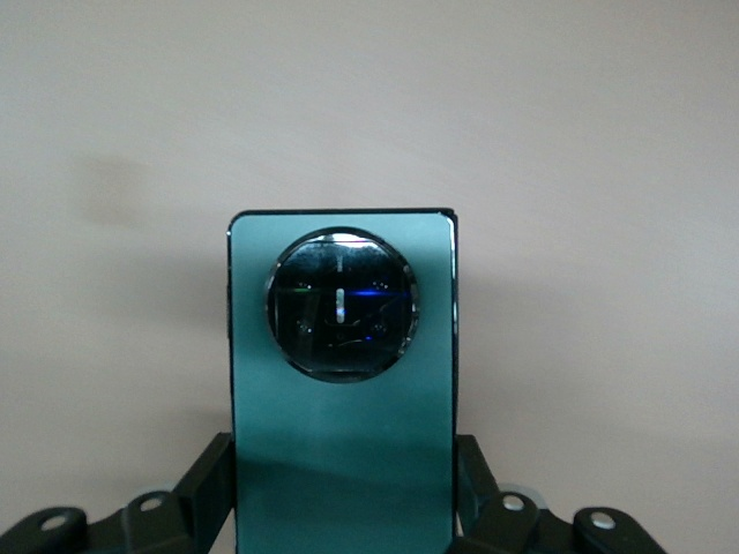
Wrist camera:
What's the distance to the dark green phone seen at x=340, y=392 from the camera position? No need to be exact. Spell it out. thirteen centimetres
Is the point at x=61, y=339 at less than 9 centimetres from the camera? nope
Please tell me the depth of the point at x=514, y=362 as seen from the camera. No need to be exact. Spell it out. twenty-two centimetres
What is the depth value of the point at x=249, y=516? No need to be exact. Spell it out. fourteen centimetres
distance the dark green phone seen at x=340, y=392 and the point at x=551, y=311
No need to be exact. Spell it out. thirteen centimetres
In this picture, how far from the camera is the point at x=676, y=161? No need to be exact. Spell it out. twenty-one centimetres
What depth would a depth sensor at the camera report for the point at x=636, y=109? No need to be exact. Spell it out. twenty centimetres
